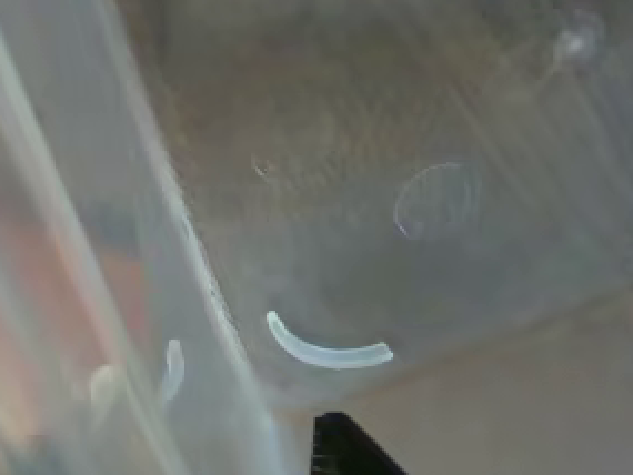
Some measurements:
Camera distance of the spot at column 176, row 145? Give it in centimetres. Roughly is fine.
Approximately 14 centimetres.
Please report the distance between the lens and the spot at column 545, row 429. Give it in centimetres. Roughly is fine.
Approximately 24 centimetres.
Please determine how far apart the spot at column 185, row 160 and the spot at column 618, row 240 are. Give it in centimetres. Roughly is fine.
Approximately 12 centimetres.
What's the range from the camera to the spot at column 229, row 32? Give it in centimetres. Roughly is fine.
Approximately 13 centimetres.
